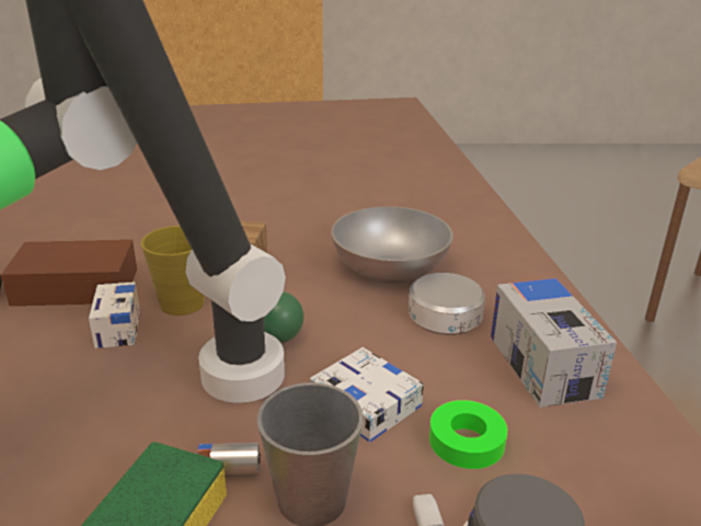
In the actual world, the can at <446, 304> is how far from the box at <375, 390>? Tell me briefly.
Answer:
About 163 mm, straight-line.
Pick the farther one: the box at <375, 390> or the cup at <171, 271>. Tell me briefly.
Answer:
It's the cup.
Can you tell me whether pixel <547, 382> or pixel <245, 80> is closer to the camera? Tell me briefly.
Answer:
Pixel <547, 382>, by the look of it.
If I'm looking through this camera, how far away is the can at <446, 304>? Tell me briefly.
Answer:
I'd say 764 mm.
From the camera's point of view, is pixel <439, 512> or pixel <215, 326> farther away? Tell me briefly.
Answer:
Looks like pixel <215, 326>.
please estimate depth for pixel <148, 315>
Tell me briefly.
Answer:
About 799 mm from the camera.
